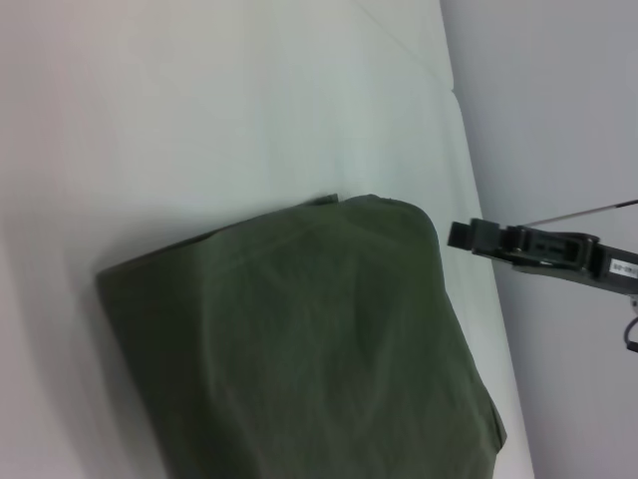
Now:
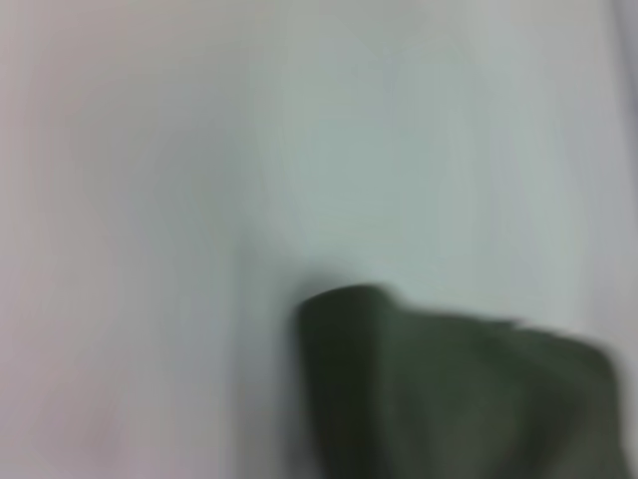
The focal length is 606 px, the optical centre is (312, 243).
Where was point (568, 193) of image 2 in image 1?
[381, 53]
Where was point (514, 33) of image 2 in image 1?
out of view
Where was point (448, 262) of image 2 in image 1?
[224, 117]
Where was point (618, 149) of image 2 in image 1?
[439, 13]
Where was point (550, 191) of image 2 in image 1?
[360, 49]
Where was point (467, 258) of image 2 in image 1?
[251, 115]
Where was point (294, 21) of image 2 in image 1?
out of view
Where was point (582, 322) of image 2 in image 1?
[391, 188]
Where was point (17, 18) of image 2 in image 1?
out of view
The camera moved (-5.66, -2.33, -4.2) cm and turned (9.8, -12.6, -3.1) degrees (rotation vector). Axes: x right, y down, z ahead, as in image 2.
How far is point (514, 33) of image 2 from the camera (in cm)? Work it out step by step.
Same point in image 1: out of view, so can't triangulate
Depth: about 59.3 cm
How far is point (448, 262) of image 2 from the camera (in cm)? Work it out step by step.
Same point in image 1: (224, 117)
Lens distortion: small
With the camera's turn undone = (224, 117) rotated by (-9.8, 12.6, 3.1) degrees = (363, 222)
Parallax in x = 363 - 448 = -85 px
Pixels from centre = 363 - 312 = 51 px
Depth = (focal length * move right - pixels from centre * move ahead) / parallax = (606 * (-5.66) - 51 * (-4.2)) / (-85) = (-3429.96 - (-214.2)) / (-85) = -3215.76 / (-85) = 37.8 cm
